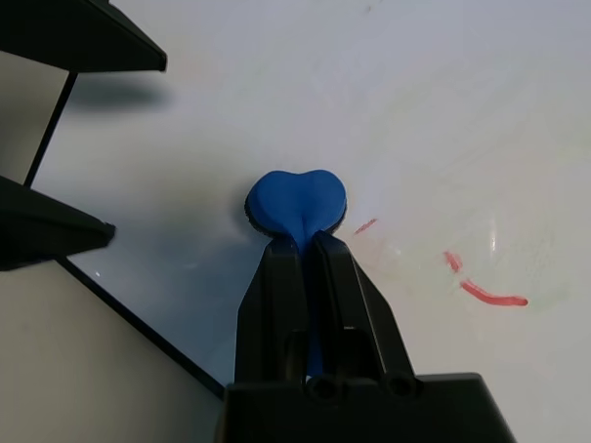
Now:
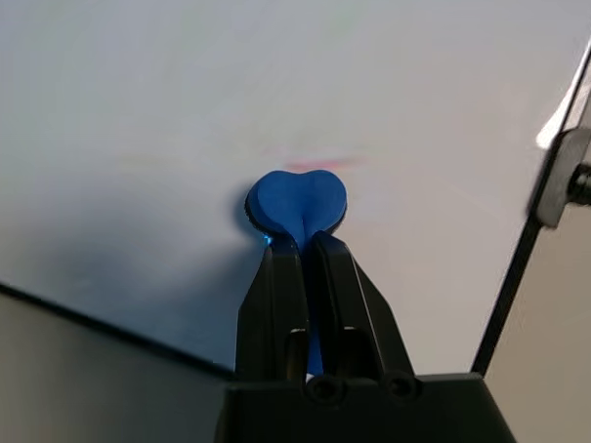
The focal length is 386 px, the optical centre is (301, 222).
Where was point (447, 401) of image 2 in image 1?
on the gripper
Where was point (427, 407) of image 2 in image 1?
on the gripper
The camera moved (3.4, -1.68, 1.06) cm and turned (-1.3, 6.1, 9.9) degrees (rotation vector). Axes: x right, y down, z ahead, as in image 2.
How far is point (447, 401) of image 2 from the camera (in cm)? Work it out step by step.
Same point in image 1: it moves with the camera, so can't triangulate
Depth ≈ 6.7 cm
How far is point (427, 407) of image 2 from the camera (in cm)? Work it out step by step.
Same point in image 1: it moves with the camera, so can't triangulate
Depth ≈ 6.5 cm
